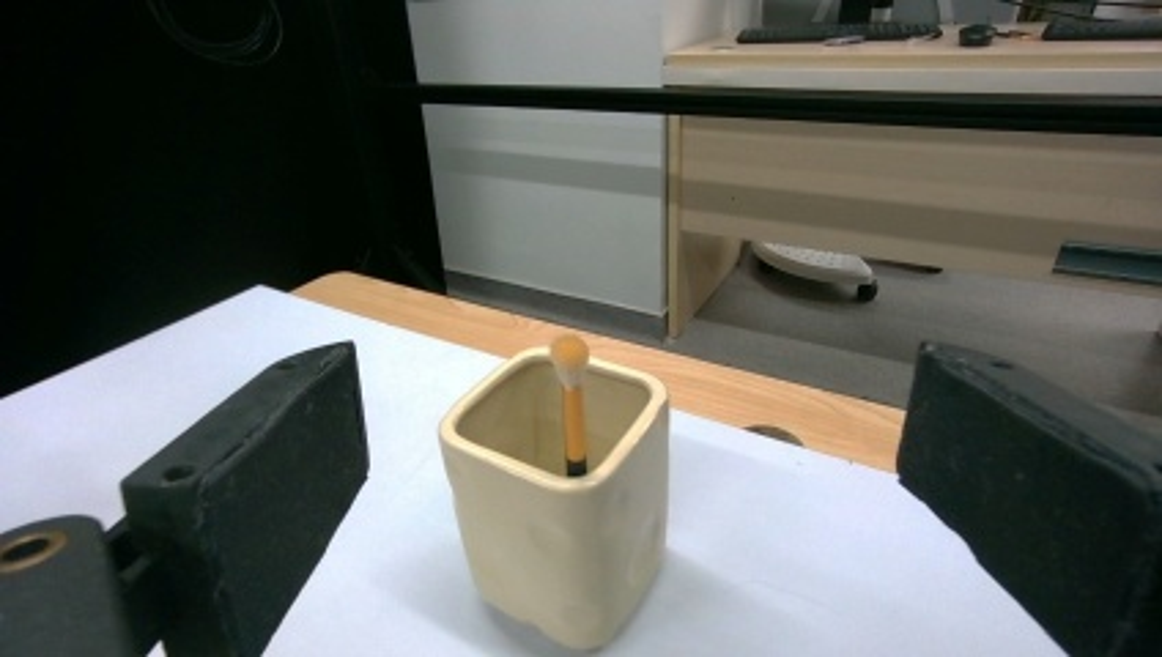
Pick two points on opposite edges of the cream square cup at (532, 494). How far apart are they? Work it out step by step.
Physical size ≈ 9.3 cm
Endpoints: (453, 494), (667, 494)
Size in the image = 667 - 453 = 214 px
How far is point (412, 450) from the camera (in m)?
0.397
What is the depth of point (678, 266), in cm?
157.2
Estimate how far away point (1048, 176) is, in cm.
106.4
